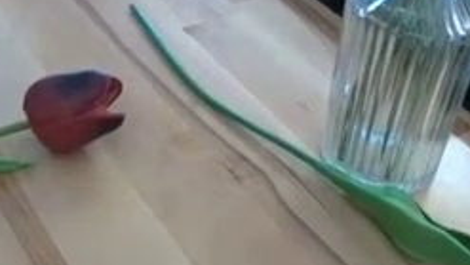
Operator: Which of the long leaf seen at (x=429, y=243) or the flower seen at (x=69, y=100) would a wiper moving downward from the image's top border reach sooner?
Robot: The flower.
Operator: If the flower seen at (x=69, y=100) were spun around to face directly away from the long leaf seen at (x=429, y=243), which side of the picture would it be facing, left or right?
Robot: Left.
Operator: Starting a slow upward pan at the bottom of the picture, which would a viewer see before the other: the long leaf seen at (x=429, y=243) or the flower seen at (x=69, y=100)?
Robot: The long leaf.
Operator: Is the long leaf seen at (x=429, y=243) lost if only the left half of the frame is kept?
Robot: Yes.
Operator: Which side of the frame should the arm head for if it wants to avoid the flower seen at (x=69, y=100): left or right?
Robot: Right.
